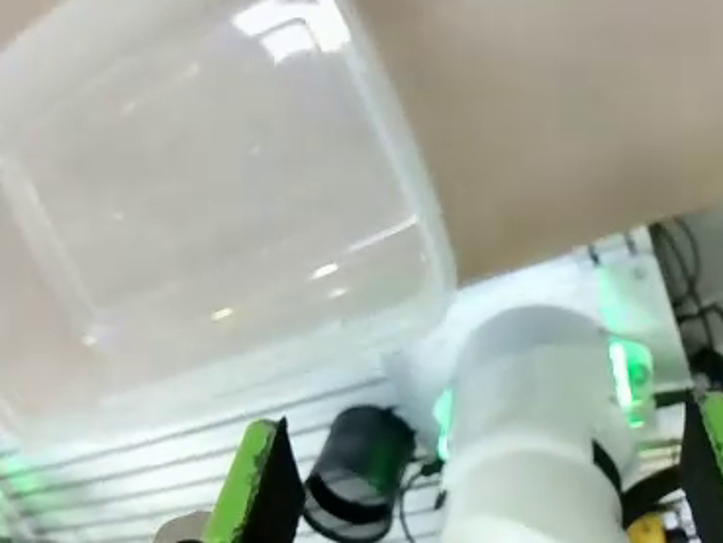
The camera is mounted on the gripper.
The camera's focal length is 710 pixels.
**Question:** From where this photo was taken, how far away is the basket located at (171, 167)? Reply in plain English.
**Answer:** Looks like 428 mm.

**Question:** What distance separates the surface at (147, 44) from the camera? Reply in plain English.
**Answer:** 401 mm.

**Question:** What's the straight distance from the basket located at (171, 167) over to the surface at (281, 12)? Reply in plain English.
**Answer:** My estimate is 118 mm.

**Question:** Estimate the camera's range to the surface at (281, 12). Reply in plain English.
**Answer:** 375 mm from the camera.

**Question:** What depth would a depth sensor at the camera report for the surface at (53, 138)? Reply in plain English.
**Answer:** Maybe 441 mm.

